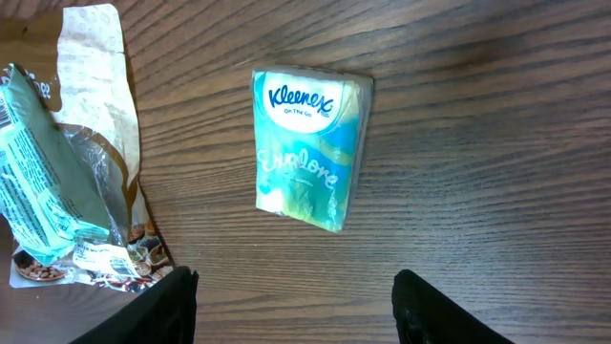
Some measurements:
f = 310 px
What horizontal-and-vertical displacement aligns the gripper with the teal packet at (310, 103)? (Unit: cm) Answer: right: 0.3cm, up: 4.2cm
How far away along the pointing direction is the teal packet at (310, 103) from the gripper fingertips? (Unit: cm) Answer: 5.9cm
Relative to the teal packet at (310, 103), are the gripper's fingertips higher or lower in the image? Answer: lower
